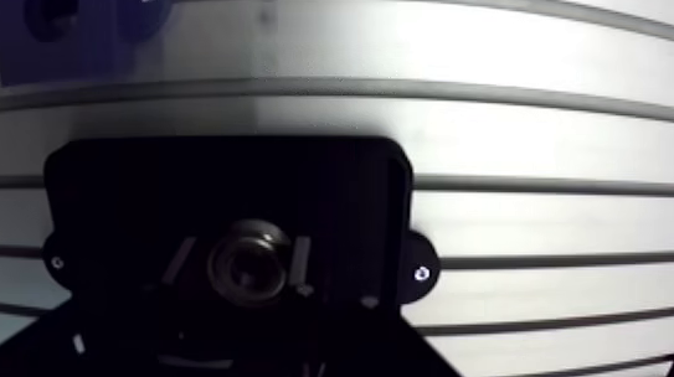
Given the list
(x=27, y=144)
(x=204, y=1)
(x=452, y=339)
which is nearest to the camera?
(x=204, y=1)

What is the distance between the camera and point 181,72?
22.9 centimetres

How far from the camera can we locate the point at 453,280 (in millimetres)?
277

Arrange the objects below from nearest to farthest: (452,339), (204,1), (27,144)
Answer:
(204,1), (27,144), (452,339)

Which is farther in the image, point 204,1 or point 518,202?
point 518,202

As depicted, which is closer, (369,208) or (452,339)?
(369,208)

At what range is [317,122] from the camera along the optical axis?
24.1cm

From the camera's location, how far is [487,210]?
26.0 cm

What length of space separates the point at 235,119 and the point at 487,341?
0.213m

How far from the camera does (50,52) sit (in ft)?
0.646

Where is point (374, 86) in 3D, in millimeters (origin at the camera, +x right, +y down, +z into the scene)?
(19, -52, 238)

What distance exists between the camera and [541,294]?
0.282 metres

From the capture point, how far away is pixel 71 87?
0.231 metres

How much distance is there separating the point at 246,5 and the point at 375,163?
0.335 ft

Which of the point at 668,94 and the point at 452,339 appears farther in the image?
the point at 452,339

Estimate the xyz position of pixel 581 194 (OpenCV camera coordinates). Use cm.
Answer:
(14.7, 0.2, 25.9)

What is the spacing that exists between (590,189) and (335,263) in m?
0.160

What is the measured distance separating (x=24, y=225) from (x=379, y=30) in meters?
0.246

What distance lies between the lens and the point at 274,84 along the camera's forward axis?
0.237 meters

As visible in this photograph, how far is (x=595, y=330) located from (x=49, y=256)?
14.73 inches

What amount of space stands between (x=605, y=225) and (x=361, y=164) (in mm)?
162

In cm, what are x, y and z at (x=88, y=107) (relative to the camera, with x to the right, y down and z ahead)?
(-13.6, -4.6, 23.4)

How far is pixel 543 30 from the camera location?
0.223m
